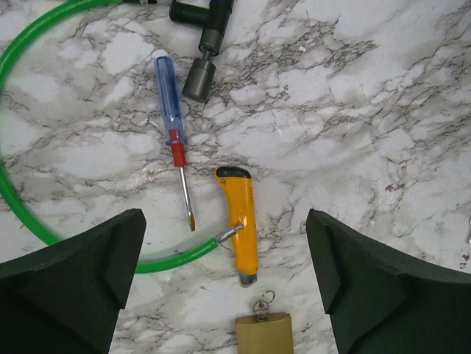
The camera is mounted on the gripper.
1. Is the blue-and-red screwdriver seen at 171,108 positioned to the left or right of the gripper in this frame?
The blue-and-red screwdriver seen at 171,108 is positioned to the gripper's left.
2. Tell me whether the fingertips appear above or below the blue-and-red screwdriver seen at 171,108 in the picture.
In the picture, the fingertips are below the blue-and-red screwdriver seen at 171,108.
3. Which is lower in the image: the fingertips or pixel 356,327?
In the image, pixel 356,327 appears lower than the fingertips.
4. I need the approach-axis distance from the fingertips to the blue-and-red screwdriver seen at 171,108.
In the pointing direction, the distance still to close between the jaws and the blue-and-red screwdriver seen at 171,108 is 178 millimetres.
